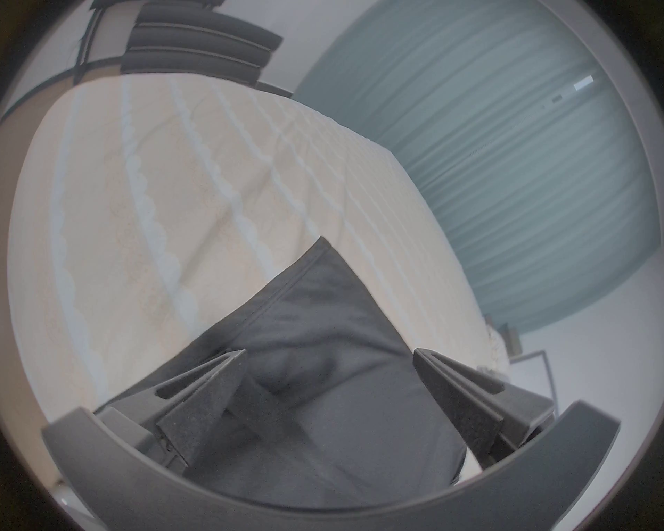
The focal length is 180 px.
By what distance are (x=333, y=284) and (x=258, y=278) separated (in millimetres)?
76

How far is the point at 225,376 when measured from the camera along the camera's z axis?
69 millimetres

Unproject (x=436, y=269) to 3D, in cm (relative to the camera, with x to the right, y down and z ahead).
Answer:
(34.0, 1.3, 53.4)

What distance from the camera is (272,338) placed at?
126 mm

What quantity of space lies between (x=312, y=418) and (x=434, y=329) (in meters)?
0.332

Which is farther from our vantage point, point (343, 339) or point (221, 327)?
point (343, 339)

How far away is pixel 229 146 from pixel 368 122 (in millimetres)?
1607

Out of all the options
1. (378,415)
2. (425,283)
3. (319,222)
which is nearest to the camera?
(378,415)

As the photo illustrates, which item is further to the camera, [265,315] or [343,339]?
[343,339]

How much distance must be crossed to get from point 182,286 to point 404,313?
11.55 inches

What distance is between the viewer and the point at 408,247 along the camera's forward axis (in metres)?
0.415

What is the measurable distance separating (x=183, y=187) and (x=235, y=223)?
0.060m

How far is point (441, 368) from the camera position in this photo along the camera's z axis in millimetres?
67

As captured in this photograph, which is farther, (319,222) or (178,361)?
(319,222)

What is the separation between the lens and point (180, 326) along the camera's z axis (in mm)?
93

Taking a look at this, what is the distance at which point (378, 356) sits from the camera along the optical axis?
190 millimetres

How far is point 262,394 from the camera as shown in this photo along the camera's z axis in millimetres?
102

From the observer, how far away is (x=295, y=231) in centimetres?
19.5

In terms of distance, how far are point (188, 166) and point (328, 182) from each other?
21.1cm

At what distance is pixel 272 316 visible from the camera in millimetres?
135

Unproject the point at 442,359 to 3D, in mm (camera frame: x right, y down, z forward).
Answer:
(54, 46, 73)

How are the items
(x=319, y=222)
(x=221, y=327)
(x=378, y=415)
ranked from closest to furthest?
(x=221, y=327) → (x=378, y=415) → (x=319, y=222)

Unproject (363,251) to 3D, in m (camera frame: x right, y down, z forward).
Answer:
(0.048, -0.020, 0.269)
